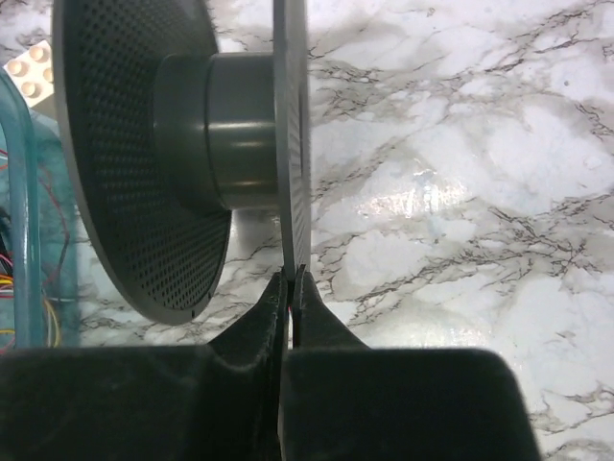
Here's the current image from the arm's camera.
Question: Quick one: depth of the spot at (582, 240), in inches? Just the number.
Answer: 11.5

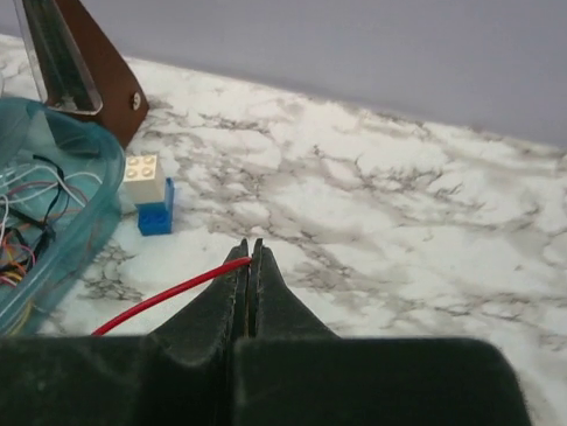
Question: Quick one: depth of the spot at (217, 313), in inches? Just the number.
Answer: 3.6

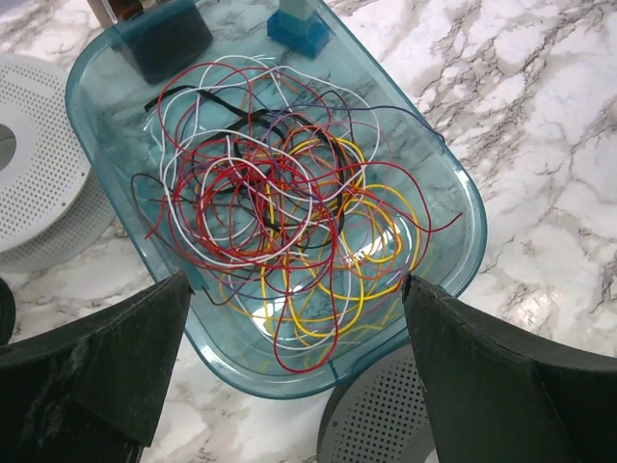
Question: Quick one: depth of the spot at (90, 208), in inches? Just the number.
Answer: 15.1

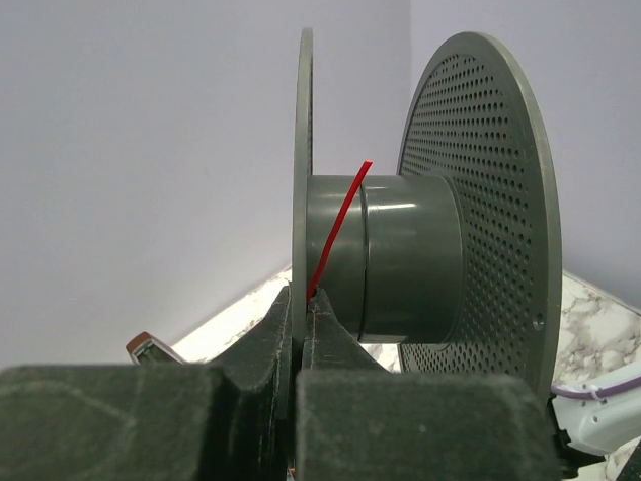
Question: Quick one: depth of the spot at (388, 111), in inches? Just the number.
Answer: 37.3

